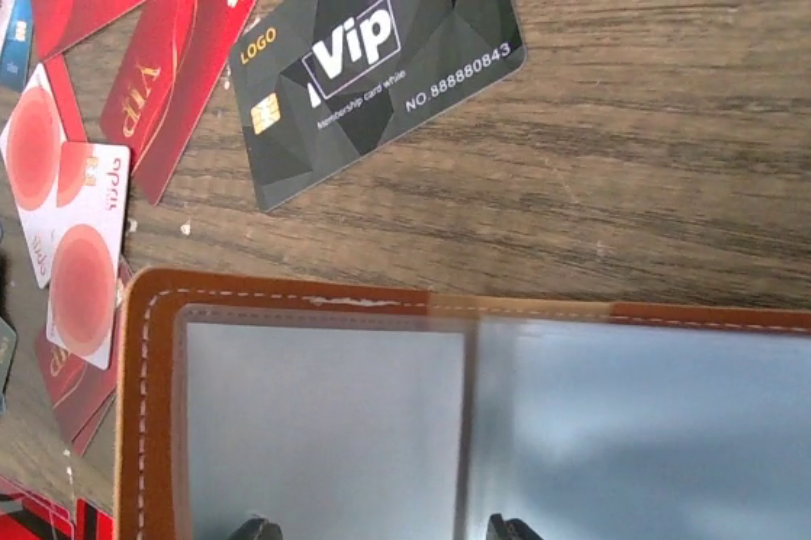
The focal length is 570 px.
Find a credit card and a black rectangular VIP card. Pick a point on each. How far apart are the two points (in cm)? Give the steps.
Credit card: at (95, 170), depth ≈ 22.1 cm
Black rectangular VIP card: at (334, 76), depth ≈ 14.9 cm
Gap across the image ≈ 9.9 cm
Depth gap = 22.1 - 14.9 = 7.2 cm
Straight-line distance = sqrt(gap across the image^2 + depth gap^2) = sqrt(9.9^2 + 7.2^2) = 12.2 cm
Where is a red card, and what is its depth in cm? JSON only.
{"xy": [66, 22], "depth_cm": 23.2}
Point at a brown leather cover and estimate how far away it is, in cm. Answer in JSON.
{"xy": [160, 407], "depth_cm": 8.1}
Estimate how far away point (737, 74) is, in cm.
9.6
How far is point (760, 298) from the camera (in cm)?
9.6
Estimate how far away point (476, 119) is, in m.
0.13
